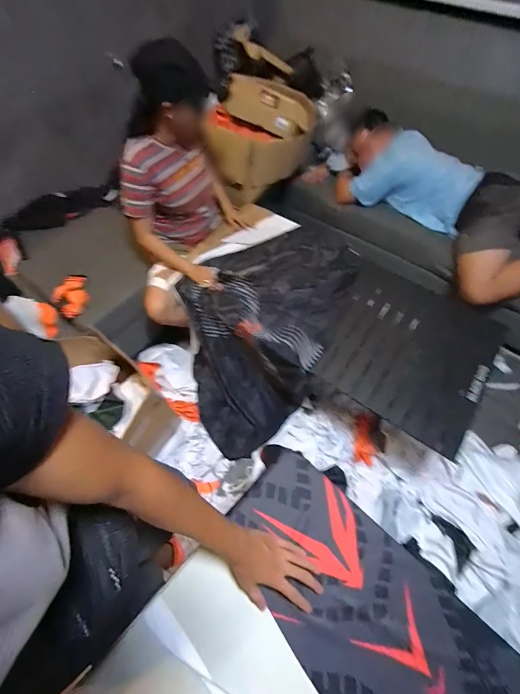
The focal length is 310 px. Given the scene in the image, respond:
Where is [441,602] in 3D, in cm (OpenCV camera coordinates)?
(30.1, 42.1, 51.8)

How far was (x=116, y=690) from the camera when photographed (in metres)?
0.47

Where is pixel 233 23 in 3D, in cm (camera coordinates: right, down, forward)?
(-16.2, -194.7, 189.1)

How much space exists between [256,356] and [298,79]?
1902 millimetres

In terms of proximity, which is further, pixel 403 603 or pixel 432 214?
pixel 432 214

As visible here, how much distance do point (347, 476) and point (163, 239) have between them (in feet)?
4.20

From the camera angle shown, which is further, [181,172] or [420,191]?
[420,191]

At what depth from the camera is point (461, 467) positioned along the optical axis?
1.24 metres

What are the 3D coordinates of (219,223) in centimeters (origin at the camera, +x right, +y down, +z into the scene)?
(-18.6, -57.3, 145.8)

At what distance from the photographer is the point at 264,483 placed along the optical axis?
611 millimetres

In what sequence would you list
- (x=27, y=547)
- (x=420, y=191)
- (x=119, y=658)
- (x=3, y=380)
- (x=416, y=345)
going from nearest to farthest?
(x=3, y=380), (x=27, y=547), (x=119, y=658), (x=416, y=345), (x=420, y=191)

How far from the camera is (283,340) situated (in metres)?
1.16

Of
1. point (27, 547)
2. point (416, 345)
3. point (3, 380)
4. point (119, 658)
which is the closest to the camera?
point (3, 380)

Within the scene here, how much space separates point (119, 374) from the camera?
1.25 m

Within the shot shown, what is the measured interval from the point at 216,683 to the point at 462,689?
0.36 metres

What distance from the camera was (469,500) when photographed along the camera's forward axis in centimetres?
113.6

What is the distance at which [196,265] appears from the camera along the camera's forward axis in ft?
4.19

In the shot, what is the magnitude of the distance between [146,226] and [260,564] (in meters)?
1.13

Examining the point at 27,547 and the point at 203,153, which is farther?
the point at 203,153

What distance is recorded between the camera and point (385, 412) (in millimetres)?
1028

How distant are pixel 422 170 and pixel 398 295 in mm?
681

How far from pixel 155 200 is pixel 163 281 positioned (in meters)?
0.30

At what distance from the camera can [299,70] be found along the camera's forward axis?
6.467 ft
